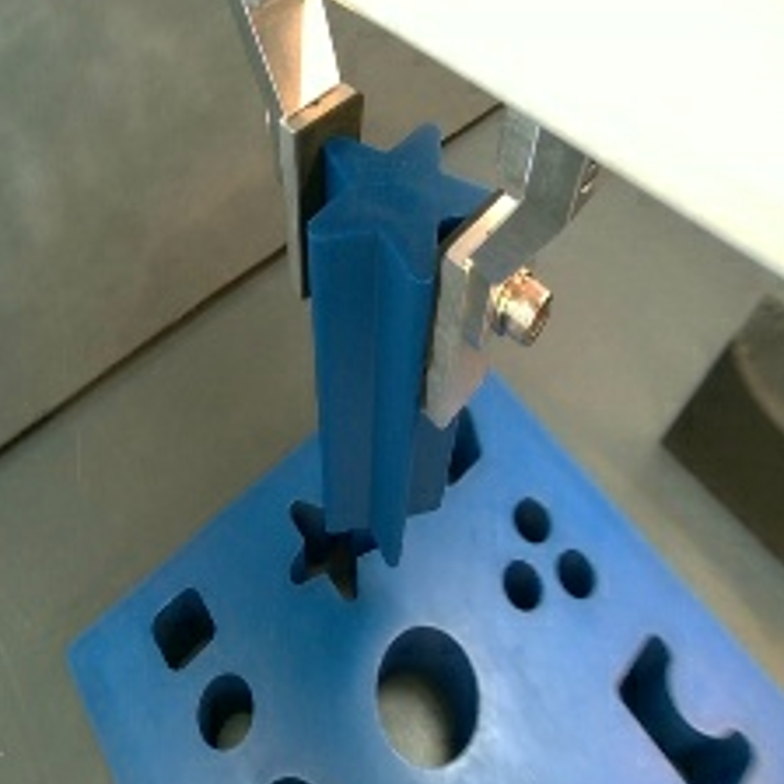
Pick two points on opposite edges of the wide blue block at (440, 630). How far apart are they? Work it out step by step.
True span ≈ 27.2 cm
Endpoints: (92, 630), (719, 630)
Span in the image = 719 − 92 = 627 px
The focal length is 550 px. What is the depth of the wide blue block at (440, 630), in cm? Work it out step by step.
Distance from the camera = focal length × true span / span in the image = 550 × 27.2 / 627 = 23.9 cm
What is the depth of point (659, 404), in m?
0.356
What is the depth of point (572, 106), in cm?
7.2
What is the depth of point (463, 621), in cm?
23.8
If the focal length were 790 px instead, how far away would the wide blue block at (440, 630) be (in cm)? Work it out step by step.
Distance from the camera = focal length × true span / span in the image = 790 × 27.2 / 627 = 34.3 cm
